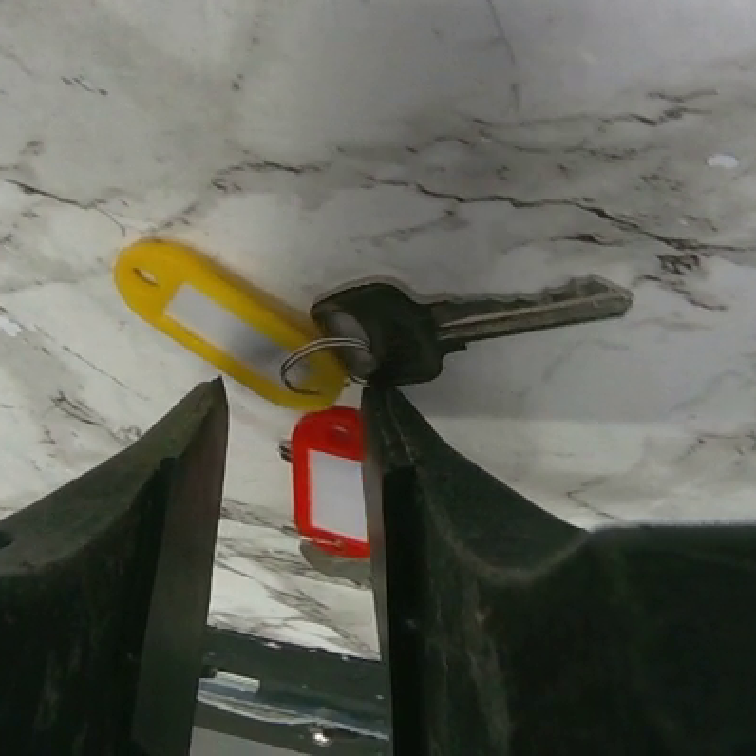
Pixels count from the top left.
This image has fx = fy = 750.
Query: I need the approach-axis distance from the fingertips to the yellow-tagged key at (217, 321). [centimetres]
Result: 0.7 cm
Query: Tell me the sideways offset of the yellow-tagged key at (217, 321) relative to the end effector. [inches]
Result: left: 0.6 in
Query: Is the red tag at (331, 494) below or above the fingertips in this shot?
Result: below
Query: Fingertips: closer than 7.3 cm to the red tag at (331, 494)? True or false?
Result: true
